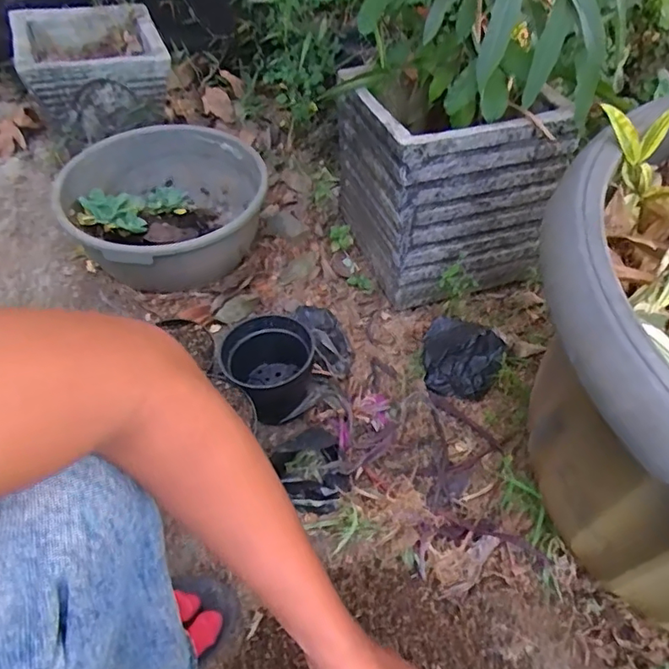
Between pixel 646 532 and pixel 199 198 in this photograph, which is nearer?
pixel 646 532

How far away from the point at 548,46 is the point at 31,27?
143.4 centimetres

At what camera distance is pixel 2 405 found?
0.798ft

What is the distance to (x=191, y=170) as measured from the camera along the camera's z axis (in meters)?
1.21

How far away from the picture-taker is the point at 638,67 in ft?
4.64

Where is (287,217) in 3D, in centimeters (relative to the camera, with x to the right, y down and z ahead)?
(-10.0, -25.0, 117.4)

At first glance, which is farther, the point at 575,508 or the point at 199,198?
the point at 199,198

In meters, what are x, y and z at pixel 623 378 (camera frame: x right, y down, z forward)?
(0.203, 0.031, 0.386)

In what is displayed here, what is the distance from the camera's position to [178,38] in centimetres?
170.4

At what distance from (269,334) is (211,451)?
0.53 metres

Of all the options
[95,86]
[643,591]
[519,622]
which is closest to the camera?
[643,591]

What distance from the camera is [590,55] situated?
2.540 ft

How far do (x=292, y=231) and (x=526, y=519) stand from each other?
72.0cm

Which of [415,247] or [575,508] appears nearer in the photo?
[575,508]

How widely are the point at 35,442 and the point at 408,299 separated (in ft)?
2.68

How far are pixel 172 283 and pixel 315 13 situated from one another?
760mm

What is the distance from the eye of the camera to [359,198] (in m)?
1.06

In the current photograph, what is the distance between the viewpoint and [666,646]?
2.255 ft

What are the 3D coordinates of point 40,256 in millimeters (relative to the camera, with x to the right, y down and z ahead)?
(-641, -171, 1197)

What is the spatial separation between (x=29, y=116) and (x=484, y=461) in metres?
1.61

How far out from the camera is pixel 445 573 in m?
0.71

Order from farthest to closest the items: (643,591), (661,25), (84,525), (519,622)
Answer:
(661,25), (519,622), (643,591), (84,525)

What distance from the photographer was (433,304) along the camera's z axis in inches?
41.01
